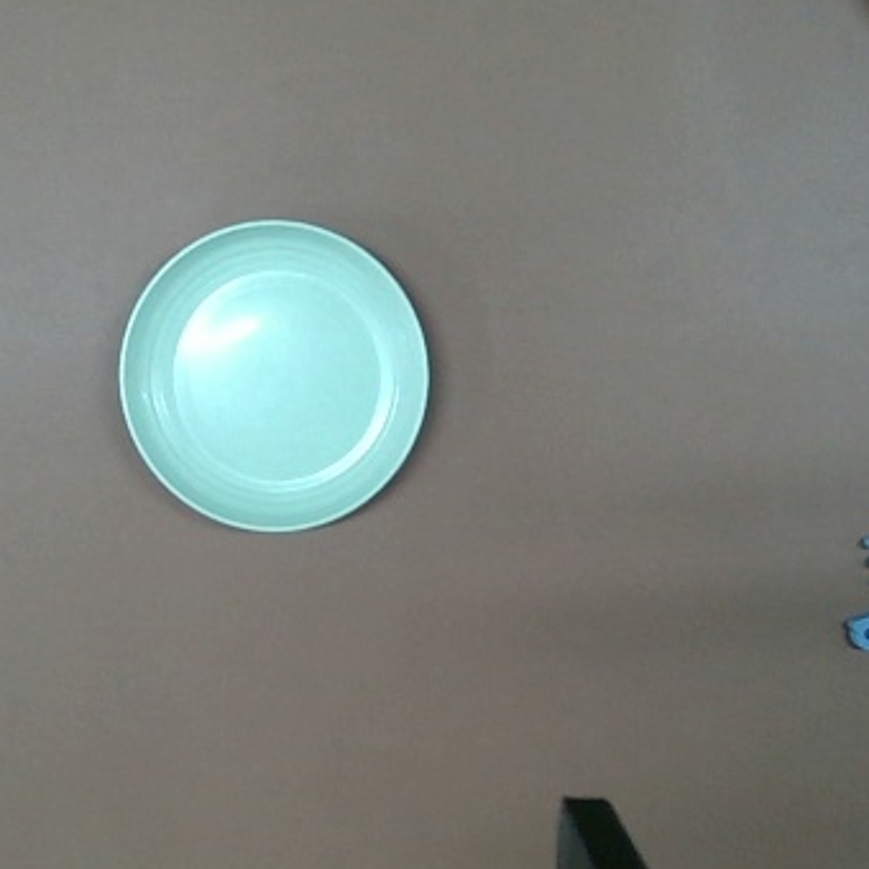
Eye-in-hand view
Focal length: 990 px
(1) would the green plate at 274,376 be more than 400 mm across
(yes/no)
Solution: No.
(2) What's the distance to the green plate at 274,376 from the camera position?
Solution: Approx. 658 mm.
